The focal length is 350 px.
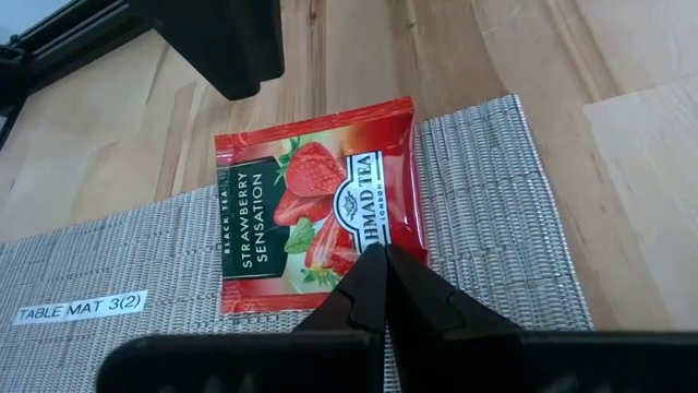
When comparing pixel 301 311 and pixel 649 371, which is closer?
pixel 649 371

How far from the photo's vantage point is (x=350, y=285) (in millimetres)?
76

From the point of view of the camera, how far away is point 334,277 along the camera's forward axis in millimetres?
94

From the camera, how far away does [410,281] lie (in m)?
0.079

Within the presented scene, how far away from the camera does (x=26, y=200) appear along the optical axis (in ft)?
0.549

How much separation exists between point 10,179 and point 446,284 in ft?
0.744

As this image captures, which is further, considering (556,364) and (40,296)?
(40,296)

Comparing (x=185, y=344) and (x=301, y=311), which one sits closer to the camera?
(x=185, y=344)

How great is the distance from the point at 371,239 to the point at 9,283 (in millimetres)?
164

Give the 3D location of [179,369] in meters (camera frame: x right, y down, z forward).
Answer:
(-0.017, 0.017, 0.035)

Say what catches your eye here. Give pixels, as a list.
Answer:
- red strawberry tea sachet [311,207]

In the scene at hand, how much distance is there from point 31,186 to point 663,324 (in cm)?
24.3

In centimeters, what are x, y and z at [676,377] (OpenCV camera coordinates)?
(3.3, 1.8, 3.6)

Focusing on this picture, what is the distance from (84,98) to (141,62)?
39 millimetres

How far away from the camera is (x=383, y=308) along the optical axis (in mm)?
66

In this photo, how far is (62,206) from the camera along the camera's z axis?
0.505 ft

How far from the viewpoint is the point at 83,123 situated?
0.172 m

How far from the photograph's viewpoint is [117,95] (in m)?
0.170
